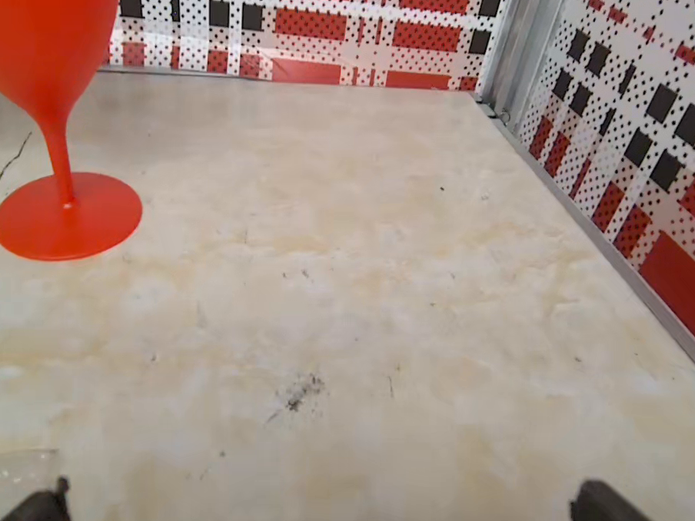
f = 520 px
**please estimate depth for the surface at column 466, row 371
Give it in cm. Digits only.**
25.0

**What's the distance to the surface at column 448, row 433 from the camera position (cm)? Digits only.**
22.2

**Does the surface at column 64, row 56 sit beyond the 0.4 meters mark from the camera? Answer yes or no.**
No.

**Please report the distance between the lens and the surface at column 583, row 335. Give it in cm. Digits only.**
28.1

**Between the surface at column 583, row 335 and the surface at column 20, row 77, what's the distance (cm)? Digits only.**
29.2

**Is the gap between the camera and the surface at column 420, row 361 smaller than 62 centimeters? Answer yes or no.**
Yes.

